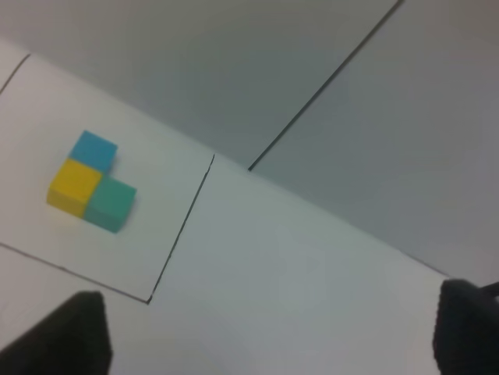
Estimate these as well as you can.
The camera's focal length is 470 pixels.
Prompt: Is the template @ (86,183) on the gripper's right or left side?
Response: left

